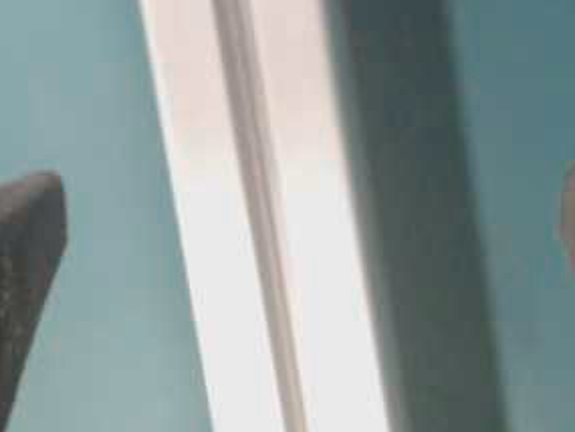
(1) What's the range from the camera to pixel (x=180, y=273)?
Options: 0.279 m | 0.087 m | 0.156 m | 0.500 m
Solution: 0.279 m
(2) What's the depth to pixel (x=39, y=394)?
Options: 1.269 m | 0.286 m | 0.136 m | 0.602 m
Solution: 0.286 m
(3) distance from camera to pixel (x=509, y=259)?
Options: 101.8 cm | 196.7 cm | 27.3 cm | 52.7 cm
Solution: 27.3 cm
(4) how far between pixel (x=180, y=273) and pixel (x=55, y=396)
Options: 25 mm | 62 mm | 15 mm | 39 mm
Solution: 39 mm
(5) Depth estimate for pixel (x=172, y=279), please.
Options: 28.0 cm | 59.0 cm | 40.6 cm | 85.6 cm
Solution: 28.0 cm
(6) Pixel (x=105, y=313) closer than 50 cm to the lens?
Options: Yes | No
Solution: Yes
